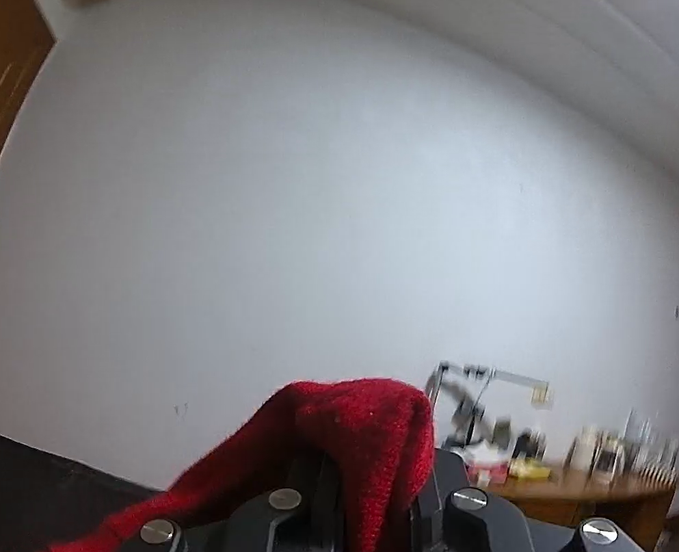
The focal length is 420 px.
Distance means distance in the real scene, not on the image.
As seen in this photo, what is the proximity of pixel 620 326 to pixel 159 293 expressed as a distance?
107.75 inches

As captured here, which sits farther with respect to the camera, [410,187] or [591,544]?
[410,187]

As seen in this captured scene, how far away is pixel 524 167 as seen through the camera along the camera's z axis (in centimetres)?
229.0

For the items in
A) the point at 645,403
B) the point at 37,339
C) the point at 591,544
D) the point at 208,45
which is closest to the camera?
the point at 591,544

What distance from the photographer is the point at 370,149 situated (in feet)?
6.661

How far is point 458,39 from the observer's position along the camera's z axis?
7.106ft

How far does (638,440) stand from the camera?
2.347 metres

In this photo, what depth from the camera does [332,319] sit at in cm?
186.2

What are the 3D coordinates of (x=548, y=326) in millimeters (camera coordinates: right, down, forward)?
(1192, 278, 2196)

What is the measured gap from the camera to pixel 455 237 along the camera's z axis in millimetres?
2093

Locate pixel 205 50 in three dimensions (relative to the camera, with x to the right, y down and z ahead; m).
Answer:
(-0.706, -1.163, 1.882)

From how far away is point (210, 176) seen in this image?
71.09 inches

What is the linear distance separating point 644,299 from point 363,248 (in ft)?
7.088

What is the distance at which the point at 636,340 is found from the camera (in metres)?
2.414

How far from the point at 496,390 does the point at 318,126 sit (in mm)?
1613

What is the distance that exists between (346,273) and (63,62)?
1899mm

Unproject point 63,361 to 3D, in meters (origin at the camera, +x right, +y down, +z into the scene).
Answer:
(-1.187, 0.335, 1.504)

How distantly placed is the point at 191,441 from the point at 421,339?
1.150 metres

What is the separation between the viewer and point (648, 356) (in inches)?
96.36

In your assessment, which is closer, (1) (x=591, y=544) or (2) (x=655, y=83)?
(1) (x=591, y=544)

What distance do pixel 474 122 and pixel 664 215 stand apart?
1952mm

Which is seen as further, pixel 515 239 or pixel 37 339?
pixel 515 239

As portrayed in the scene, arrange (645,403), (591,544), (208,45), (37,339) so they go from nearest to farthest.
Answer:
(591,544), (37,339), (208,45), (645,403)
